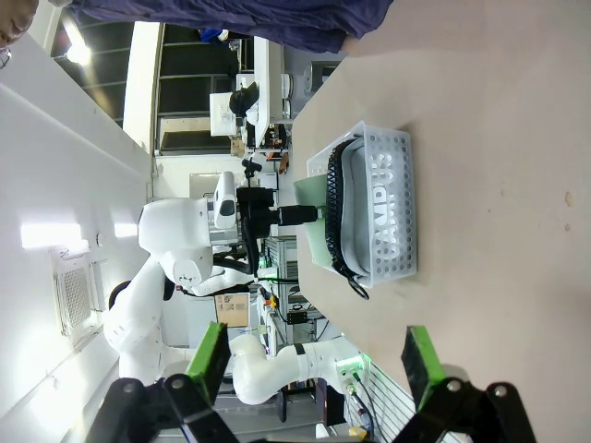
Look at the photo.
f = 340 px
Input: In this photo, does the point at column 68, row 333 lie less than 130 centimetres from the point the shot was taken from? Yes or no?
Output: no
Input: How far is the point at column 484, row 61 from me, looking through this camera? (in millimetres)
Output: 266
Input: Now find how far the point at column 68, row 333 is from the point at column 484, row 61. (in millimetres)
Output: 3446
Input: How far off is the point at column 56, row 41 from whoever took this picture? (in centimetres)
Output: 321.3
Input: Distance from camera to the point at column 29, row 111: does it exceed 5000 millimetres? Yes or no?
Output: no
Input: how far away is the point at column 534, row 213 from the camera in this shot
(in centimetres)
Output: 23.6
